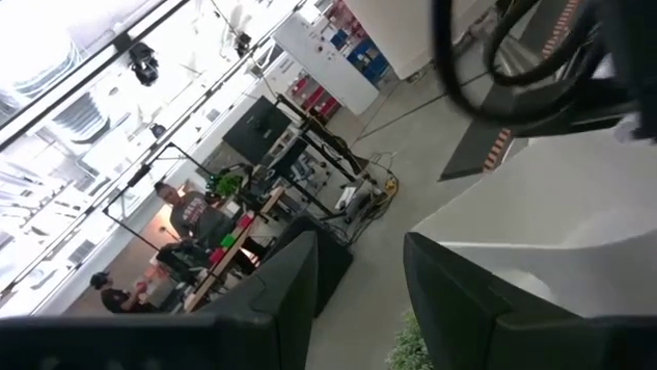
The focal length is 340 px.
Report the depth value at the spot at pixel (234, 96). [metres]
4.83 metres
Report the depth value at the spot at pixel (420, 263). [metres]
0.09 metres
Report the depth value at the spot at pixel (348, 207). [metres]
3.54 metres
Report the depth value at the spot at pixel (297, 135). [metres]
3.64 metres
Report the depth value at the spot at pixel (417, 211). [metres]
2.66 metres
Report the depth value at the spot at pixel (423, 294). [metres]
0.09 metres
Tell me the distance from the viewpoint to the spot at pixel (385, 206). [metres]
3.17 metres
